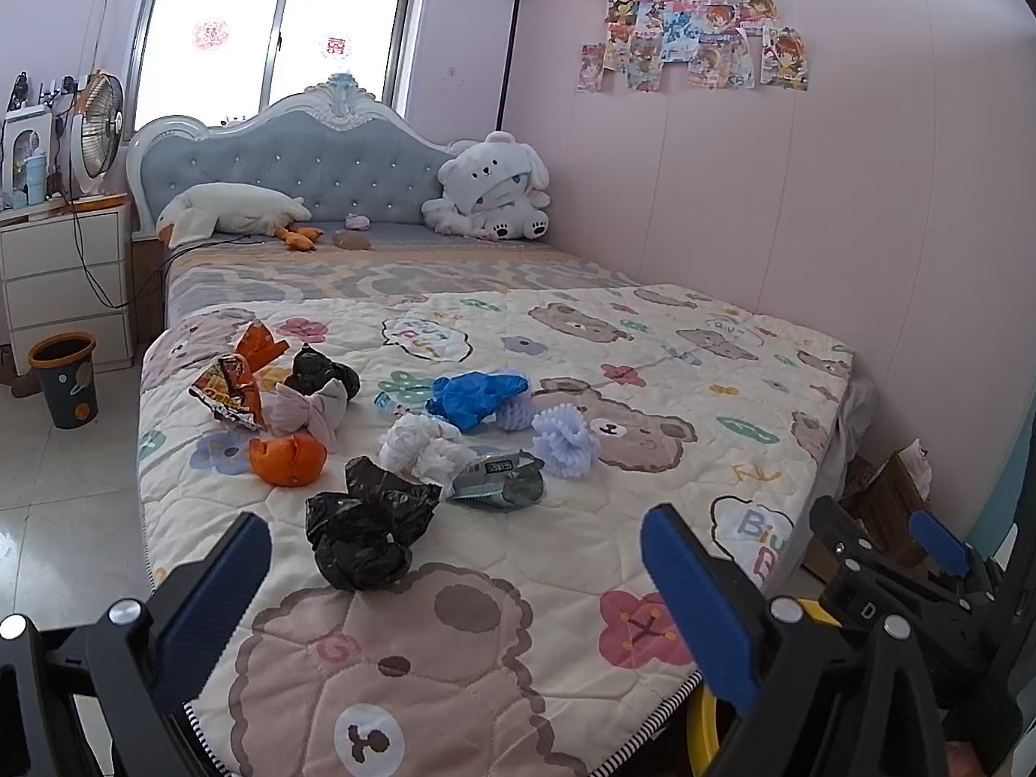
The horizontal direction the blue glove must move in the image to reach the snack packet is left.
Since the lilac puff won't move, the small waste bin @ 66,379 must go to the right in the image to meet it.
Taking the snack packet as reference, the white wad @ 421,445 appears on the right side in the photo.
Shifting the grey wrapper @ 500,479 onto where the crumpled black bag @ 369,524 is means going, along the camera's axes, 0.089 meters left, 0.010 meters down and 0.092 meters back.
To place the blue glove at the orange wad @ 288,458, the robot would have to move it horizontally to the left in the image.
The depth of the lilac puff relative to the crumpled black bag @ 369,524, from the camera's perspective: farther.
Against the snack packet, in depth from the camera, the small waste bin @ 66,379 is farther.
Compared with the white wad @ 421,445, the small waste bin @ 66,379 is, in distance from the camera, farther.
